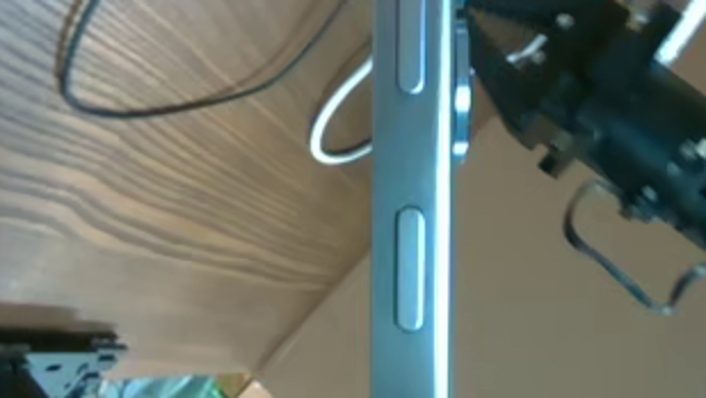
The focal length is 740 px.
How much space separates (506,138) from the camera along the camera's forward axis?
0.952m

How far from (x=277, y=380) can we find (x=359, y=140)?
402 mm

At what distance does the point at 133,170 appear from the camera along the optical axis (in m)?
0.491

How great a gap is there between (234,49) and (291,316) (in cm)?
49.3

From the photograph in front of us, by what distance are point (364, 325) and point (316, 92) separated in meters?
0.437

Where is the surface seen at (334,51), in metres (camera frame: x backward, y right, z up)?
(-0.570, -0.012, 0.111)

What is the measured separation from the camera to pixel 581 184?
0.911m

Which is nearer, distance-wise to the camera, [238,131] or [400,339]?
[400,339]

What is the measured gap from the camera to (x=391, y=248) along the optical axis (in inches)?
2.93

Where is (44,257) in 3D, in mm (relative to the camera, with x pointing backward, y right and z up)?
(-483, -194, -37)

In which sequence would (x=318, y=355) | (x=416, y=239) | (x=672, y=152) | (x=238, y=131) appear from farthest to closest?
1. (x=318, y=355)
2. (x=238, y=131)
3. (x=672, y=152)
4. (x=416, y=239)

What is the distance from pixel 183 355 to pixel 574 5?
0.564m

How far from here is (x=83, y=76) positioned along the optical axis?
403 millimetres

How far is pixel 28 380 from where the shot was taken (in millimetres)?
477

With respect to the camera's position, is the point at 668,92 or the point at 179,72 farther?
the point at 179,72

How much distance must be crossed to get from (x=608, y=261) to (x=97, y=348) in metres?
0.595

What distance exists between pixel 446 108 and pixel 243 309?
736 mm

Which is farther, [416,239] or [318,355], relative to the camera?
[318,355]

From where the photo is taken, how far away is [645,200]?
1.036 feet

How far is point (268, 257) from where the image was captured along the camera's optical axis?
0.743m

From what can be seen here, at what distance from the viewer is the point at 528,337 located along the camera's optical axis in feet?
2.945

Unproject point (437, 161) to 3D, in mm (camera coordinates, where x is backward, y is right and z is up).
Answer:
(-74, 9, 4)

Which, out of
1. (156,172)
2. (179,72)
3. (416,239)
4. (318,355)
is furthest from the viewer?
(318,355)
